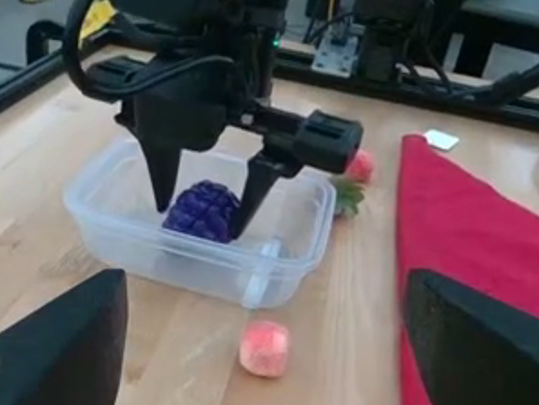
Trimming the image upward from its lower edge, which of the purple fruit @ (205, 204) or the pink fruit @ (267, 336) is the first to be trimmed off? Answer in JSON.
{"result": "the pink fruit"}

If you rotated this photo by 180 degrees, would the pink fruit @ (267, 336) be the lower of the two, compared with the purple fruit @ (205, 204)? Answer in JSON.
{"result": "no"}

